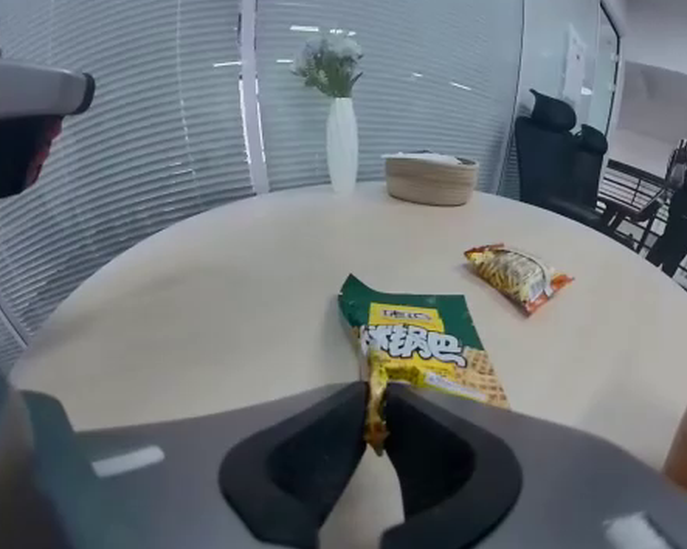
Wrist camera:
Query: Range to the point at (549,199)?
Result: Around 67.1 cm.
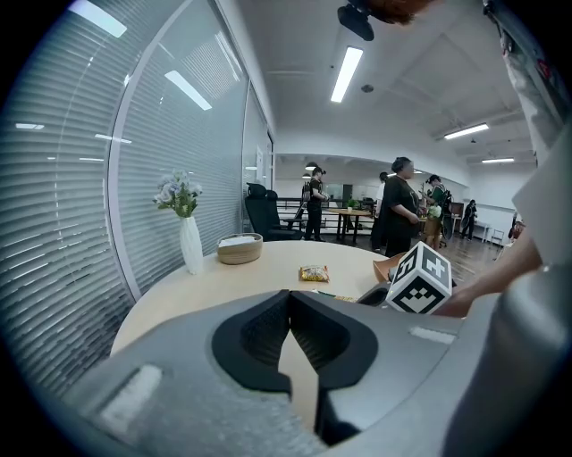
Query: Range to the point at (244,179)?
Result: Around 131.2 cm.
